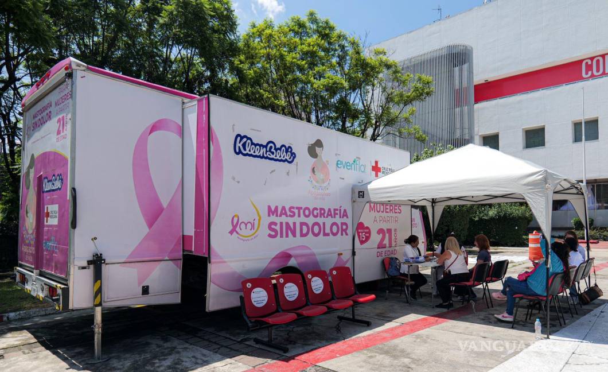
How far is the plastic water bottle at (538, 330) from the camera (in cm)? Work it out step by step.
Edges: (538, 317), (538, 339)
Real size ≈ 31.0 cm
Size in pixels = 339 − 317 = 22 px
Focal length ≈ 420 px
Depth = focal length × real size ÷ size in pixels = 420 × 31.0 ÷ 22 = 591.8 cm
